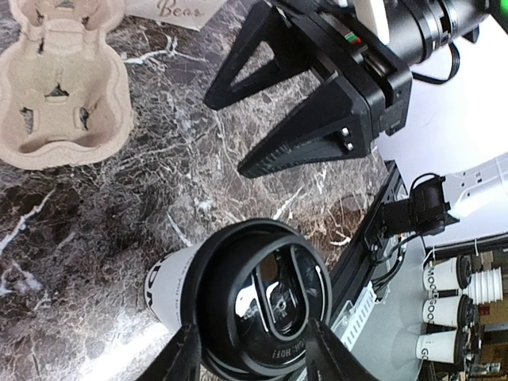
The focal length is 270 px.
A hand reaching in from which edge of the photo is more likely to knock the brown pulp cup carrier at pixel x=63, y=87, right or left?
Options: right | left
left
Adding atmospheric haze in post, where far objects fade toward gray, which of the brown pulp cup carrier at pixel x=63, y=87 or the takeout coffee at pixel x=261, y=309 would fade more toward gray?
Options: the takeout coffee | the brown pulp cup carrier
the brown pulp cup carrier
If this photo were mirrored horizontally, which would appear on the left, the brown pulp cup carrier at pixel x=63, y=87 or the takeout coffee at pixel x=261, y=309?
Options: the takeout coffee | the brown pulp cup carrier
the takeout coffee
Which of the brown pulp cup carrier at pixel x=63, y=87 or the takeout coffee at pixel x=261, y=309 survives longer if the picture is cropped downward from its top?
Options: the takeout coffee | the brown pulp cup carrier
the takeout coffee
